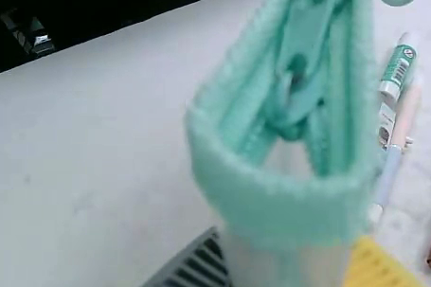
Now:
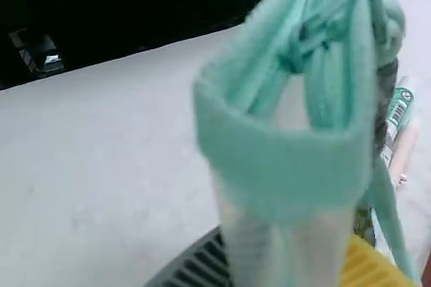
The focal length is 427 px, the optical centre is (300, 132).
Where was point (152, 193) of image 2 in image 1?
[151, 174]
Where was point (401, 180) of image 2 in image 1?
[406, 143]
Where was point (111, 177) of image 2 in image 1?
[108, 160]
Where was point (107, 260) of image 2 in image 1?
[111, 245]
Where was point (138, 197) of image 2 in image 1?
[137, 179]
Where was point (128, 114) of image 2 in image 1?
[120, 93]
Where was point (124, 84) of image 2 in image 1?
[113, 62]
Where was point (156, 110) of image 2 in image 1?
[149, 87]
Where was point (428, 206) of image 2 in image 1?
out of view
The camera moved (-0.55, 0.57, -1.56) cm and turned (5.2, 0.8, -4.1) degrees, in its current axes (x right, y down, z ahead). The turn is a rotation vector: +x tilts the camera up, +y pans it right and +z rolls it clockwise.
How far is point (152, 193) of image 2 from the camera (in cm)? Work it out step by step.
Match in image 1: (151, 174)
Lens distortion: small
Without the rotation = (151, 174) rotated by (-5.2, -0.8, 4.1) degrees = (138, 203)
Parallax in x = 138 - 152 = -14 px
Pixels from centre = 138 - 300 = -162 px
Depth = (focal length · move right - pixels from centre · move ahead) / parallax = (427 · (-0.55) - (-162) · (-1.56)) / (-14) = (-234.85 - 252.72) / (-14) = -487.57 / (-14) = 34.8 cm
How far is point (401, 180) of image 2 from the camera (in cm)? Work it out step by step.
Match in image 1: (406, 143)
Lens distortion: small
Without the rotation = (406, 143) rotated by (-5.2, -0.8, 4.1) degrees = (398, 189)
Parallax in y = 189 - 180 = 9 px, too small to triangulate
Depth by eye ≈ 35.2 cm
